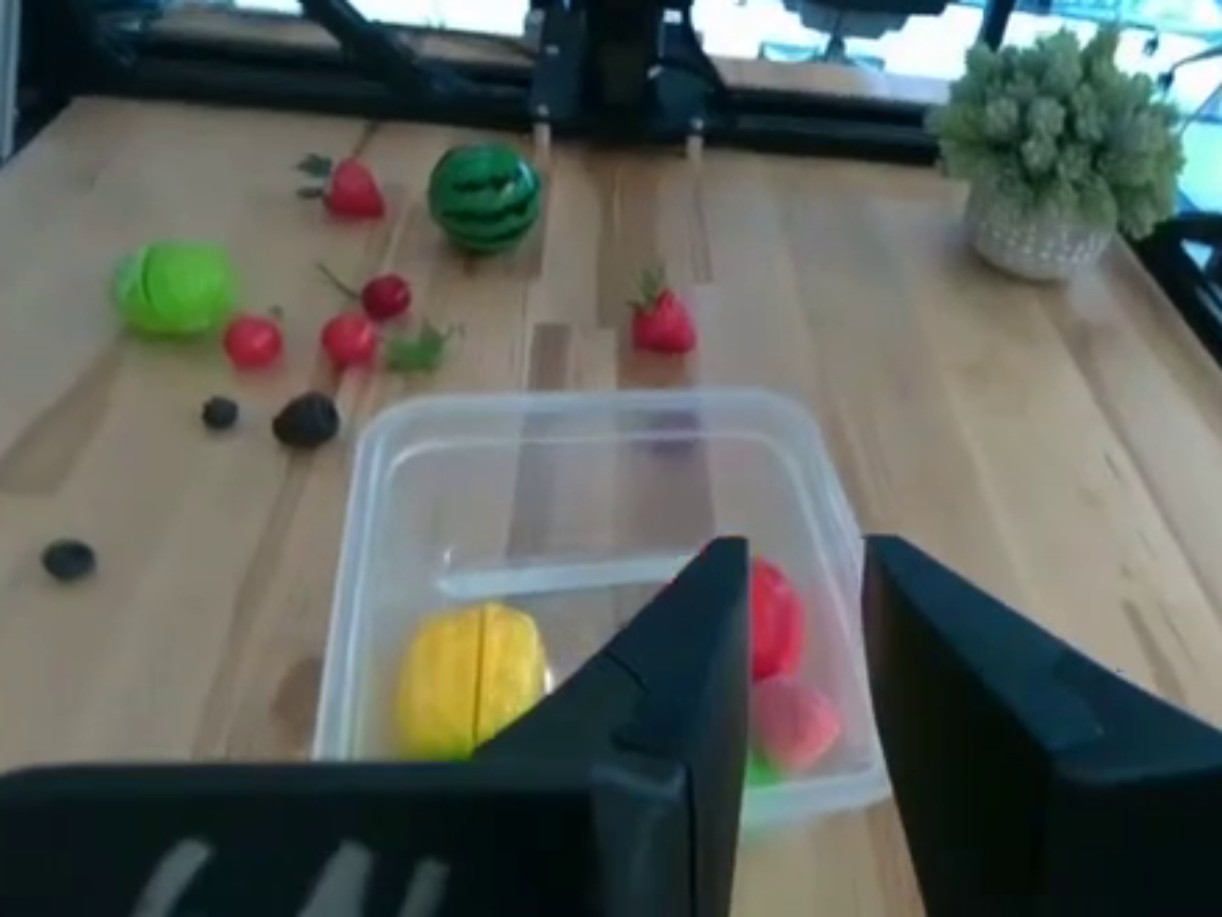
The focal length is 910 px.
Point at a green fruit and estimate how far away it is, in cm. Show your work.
Position in the image: (484, 190)
Endpoints: (429, 200), (540, 200)
Size in the image = 540 − 429 = 111 px
Physical size ≈ 5.7 cm
Depth = focal length × physical size / size in the image = 910 × 5.7 / 111 = 46.7 cm
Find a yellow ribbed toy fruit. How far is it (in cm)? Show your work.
Position in the image: (473, 665)
Endpoints: (398, 680), (545, 680)
Size in the image = 545 − 398 = 147 px
Physical size ≈ 4.5 cm
Depth = focal length × physical size / size in the image = 910 × 4.5 / 147 = 27.9 cm
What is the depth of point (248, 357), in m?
0.402
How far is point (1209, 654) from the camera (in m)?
0.378
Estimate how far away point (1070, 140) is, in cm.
50.5
